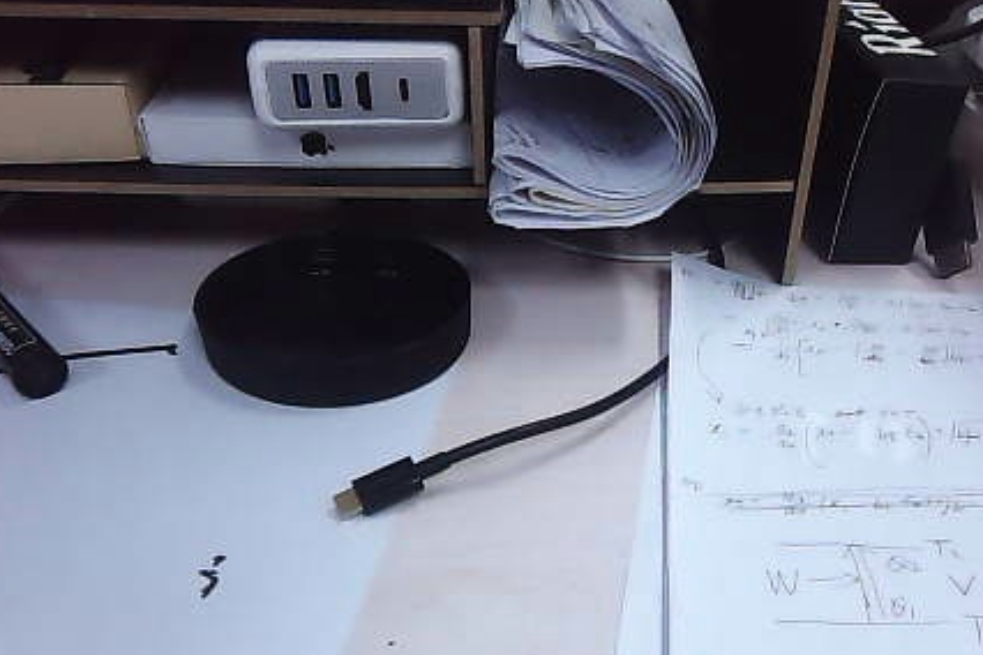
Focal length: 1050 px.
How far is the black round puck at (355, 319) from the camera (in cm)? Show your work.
True size ≈ 9.6 cm
Edges: (194, 319), (469, 319)
Size in pixels = 469 - 194 = 275 px
Distance = focal length * true size / size in pixels = 1050 * 9.6 / 275 = 36.7 cm
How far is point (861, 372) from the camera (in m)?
0.387
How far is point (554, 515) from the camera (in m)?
0.318
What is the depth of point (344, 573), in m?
0.296
